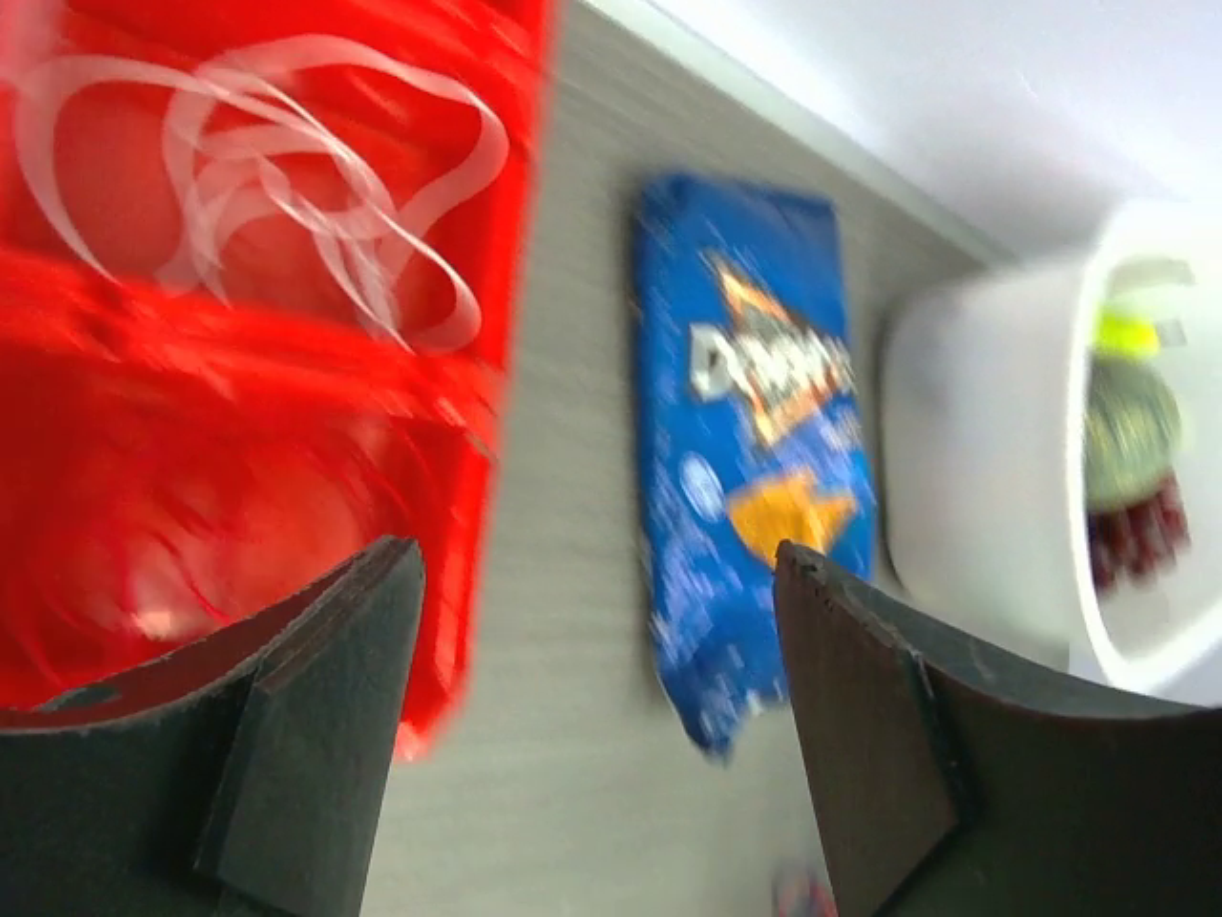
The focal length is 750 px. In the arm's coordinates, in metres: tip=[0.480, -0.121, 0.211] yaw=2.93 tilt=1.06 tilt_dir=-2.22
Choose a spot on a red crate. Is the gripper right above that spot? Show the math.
Red crate: at (277, 377)
Going straight down, the gripper lands at: (313, 522)
Offset right in the image ≈ -0.033 m
Offset up in the image ≈ 0.046 m
Image right, in the arm's axes = (cos(yaw), sin(yaw)) = (cos(2.93), sin(2.93)) = (-0.978, 0.210)
Image up, in the arm's axes = (-sin(yaw), cos(yaw)) = (-0.210, -0.978)
Move = offset right × image right + offset up × image up = -0.033 × (-0.978, 0.210) + 0.046 × (-0.210, -0.978) = (0.023, -0.052) m
New position = tip + move = (0.480, -0.121) + (0.023, -0.052) = (0.503, -0.173) m
Length of the move = √(0.023² + (-0.052)²) = 0.057 m
Lined up (within 0.02 m)? 0.057 ≥ 0.02, so no
